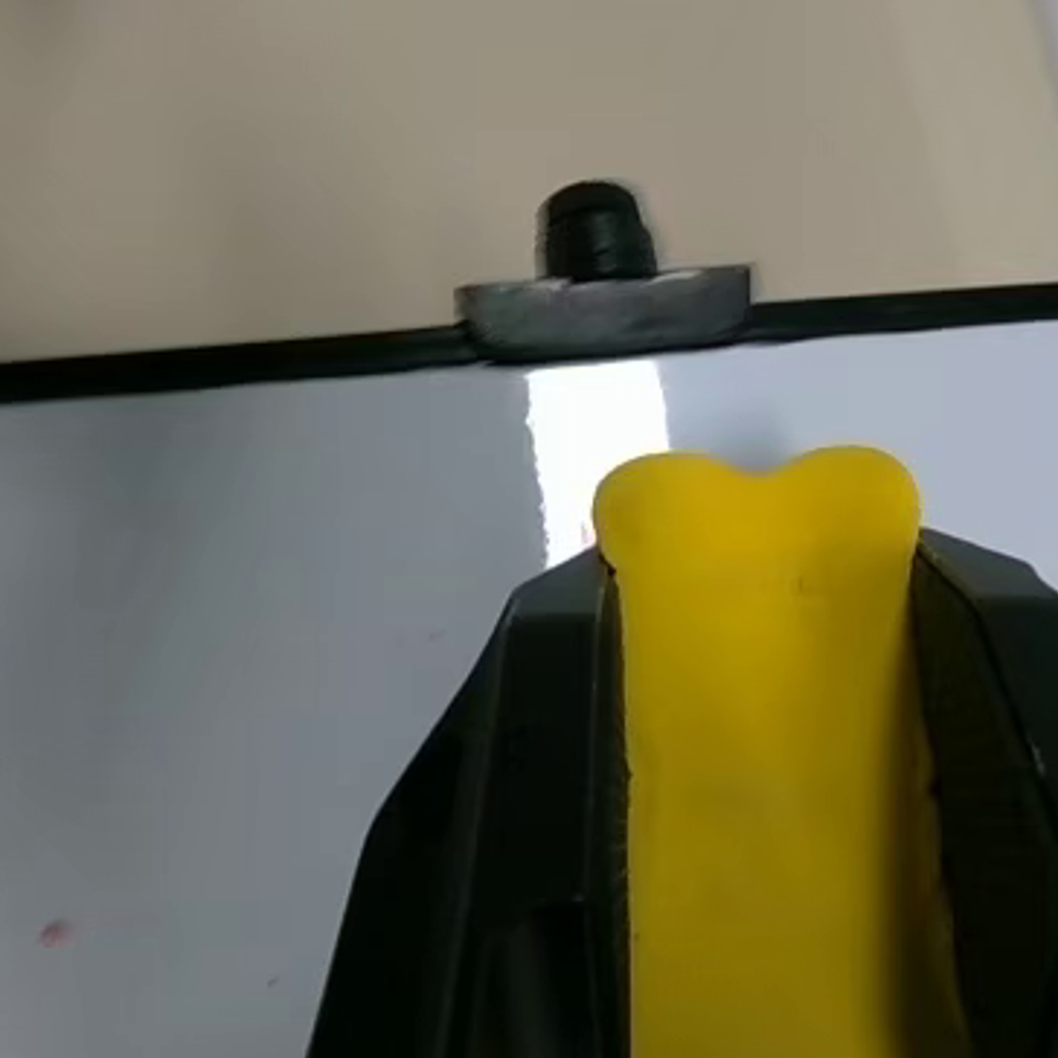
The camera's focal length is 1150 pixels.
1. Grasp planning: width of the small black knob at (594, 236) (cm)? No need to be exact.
1 cm
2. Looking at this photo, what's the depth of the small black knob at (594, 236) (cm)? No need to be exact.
12 cm
